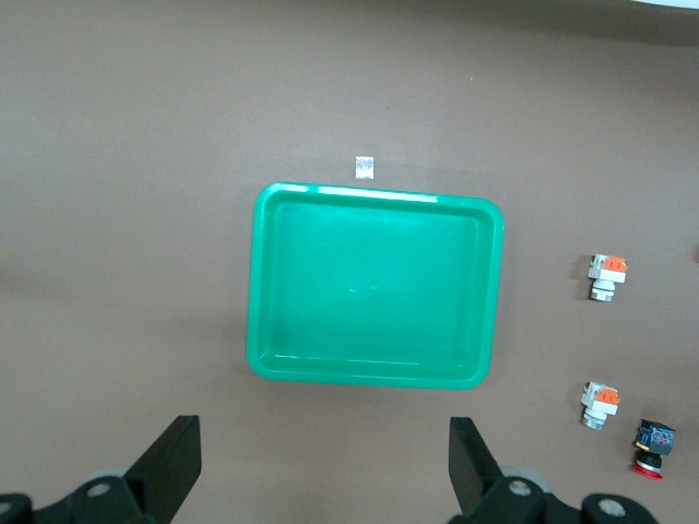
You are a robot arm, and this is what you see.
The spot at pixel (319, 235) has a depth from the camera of 23 inches.
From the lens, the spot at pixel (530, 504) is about 4 inches away.
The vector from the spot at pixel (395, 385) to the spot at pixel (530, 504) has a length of 19 inches.
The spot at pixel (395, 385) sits 23 inches from the camera.
